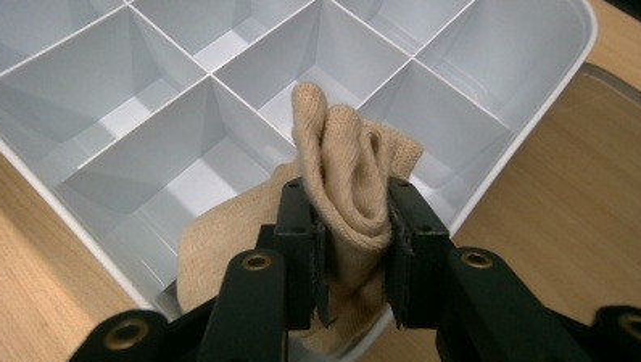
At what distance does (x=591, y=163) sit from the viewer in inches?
8.99

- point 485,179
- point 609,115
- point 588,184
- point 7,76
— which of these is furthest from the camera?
point 609,115

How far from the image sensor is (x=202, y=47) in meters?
0.235

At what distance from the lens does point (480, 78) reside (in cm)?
23.9

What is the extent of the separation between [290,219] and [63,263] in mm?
166

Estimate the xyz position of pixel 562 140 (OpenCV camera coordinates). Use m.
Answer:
(0.162, -0.027, 0.233)

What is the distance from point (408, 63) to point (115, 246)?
0.155 metres

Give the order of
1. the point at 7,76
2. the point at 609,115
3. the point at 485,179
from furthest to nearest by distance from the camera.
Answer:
the point at 609,115
the point at 7,76
the point at 485,179

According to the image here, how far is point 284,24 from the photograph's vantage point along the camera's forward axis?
182 millimetres

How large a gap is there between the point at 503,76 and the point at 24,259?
297 millimetres

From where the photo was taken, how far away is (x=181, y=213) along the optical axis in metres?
0.190

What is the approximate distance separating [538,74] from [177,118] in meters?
0.199

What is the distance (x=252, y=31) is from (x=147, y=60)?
75 millimetres

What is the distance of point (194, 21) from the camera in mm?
216

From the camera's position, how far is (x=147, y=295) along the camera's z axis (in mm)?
110

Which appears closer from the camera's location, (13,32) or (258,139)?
(258,139)

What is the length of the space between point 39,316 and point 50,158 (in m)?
0.078

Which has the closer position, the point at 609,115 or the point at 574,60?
the point at 574,60

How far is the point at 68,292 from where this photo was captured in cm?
17.3

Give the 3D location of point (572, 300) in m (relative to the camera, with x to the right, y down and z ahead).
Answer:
(0.138, 0.065, 0.192)

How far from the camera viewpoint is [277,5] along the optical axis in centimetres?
22.4

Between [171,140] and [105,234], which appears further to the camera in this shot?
[171,140]

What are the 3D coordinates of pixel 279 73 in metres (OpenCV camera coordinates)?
(-0.025, -0.065, 0.210)
